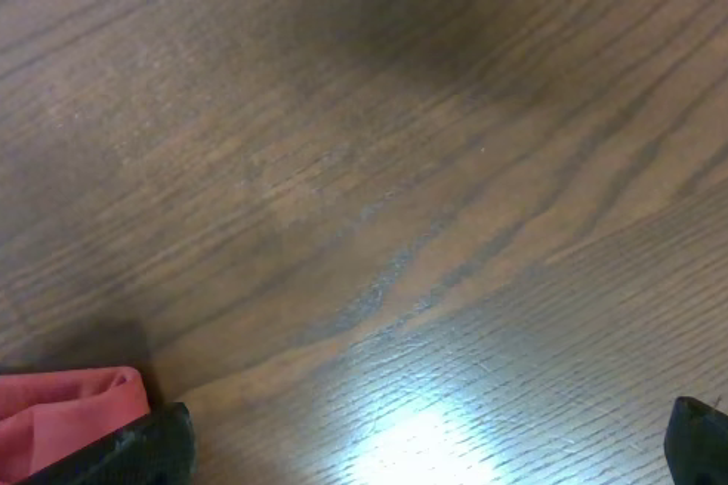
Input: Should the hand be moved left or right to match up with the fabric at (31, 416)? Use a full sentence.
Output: With the gripper as reference, the fabric sits to the left.
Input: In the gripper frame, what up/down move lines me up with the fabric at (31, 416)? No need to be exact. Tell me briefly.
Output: It's 0.09 meters down.
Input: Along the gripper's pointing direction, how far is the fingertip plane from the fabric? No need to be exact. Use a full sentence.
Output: To be level with the fabric, the gripper must still advance 0.10 meters.
